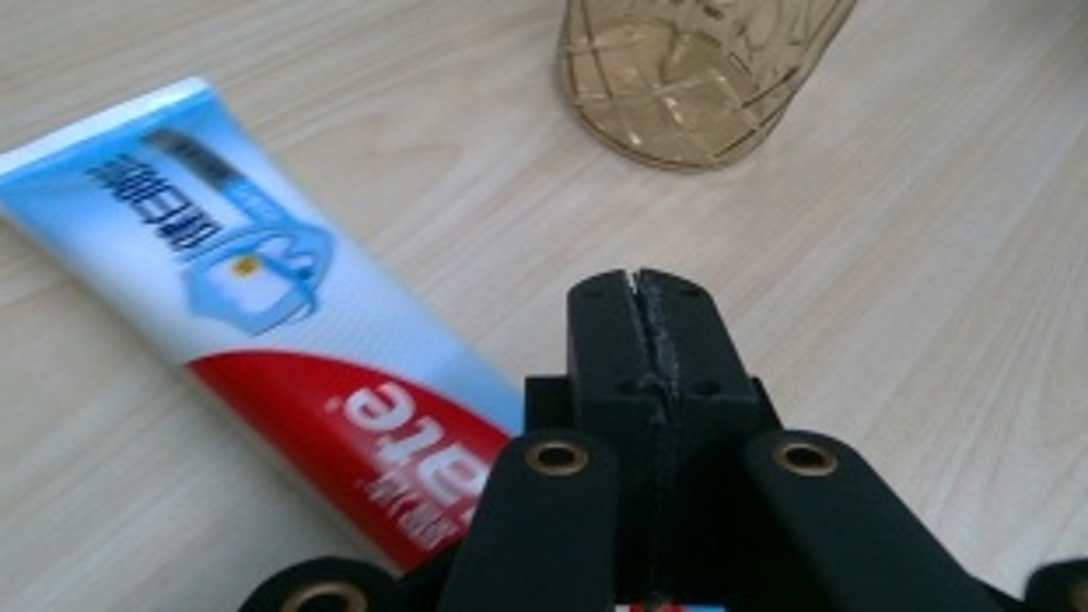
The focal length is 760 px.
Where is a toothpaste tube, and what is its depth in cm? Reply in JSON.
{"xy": [148, 194], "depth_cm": 16.4}
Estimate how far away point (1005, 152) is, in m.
0.265
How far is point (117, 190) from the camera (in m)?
0.163
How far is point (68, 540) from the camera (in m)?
0.140
